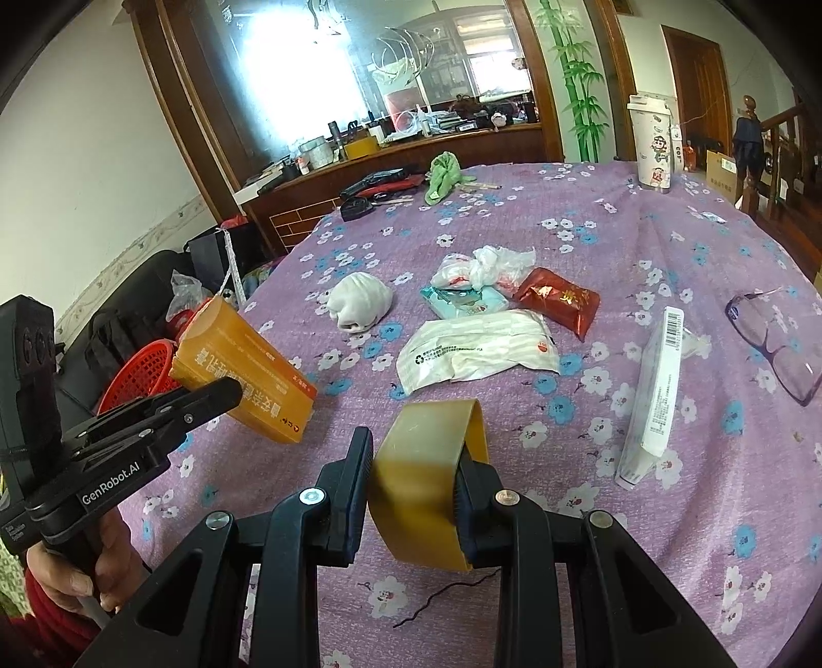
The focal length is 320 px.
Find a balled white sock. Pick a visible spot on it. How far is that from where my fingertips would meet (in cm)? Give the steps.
Where the fingertips would meet: pixel (408, 441), depth: about 12.9 cm
Balled white sock: pixel (359, 301), depth: about 28.6 cm
Ahead = object depth - fingertip depth = 28.6 - 12.9 = 15.7 cm
Right of the fingertips: about -4.3 cm
Down from the fingertips: about -8.6 cm
Distance = sqrt(ahead^2 + right^2 + down^2) = sqrt(15.7^2 + (-4.3)^2 + (-8.6)^2) = 18.4 cm
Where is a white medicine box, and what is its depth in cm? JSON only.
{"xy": [652, 390], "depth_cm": 12.7}
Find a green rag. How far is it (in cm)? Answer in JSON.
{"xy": [441, 178], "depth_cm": 54.6}
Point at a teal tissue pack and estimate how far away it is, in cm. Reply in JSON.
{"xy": [462, 301], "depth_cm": 27.2}
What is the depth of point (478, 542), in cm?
6.7
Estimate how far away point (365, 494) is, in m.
0.092
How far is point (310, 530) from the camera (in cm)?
6.9
